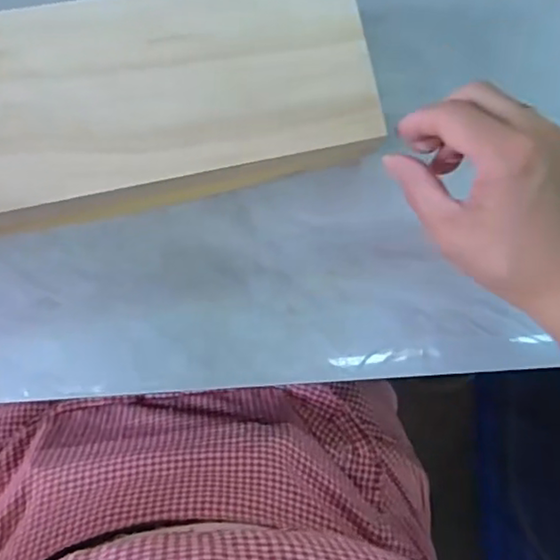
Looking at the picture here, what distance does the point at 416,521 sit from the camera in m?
0.454

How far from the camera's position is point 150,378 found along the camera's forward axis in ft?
1.260

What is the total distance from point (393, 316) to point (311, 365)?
2.46 inches

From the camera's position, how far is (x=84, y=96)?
32.9cm

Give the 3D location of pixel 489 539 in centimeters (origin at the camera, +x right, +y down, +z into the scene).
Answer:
(35.6, 43.8, 103.3)

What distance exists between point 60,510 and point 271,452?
0.128 meters

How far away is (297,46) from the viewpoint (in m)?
0.336

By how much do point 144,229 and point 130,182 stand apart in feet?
0.169

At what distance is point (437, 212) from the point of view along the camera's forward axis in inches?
12.59

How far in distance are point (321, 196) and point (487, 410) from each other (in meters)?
0.745

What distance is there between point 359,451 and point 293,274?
0.461 ft

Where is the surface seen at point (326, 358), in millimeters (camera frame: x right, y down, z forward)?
(31, 50, 396)

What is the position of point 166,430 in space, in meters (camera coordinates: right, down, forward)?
(-0.074, 0.099, 0.414)

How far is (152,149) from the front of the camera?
336 millimetres

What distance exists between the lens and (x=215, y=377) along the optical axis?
0.387 meters

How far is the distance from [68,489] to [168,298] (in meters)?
0.128

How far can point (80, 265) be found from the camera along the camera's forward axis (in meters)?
0.382

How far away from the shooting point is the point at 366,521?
0.395 meters
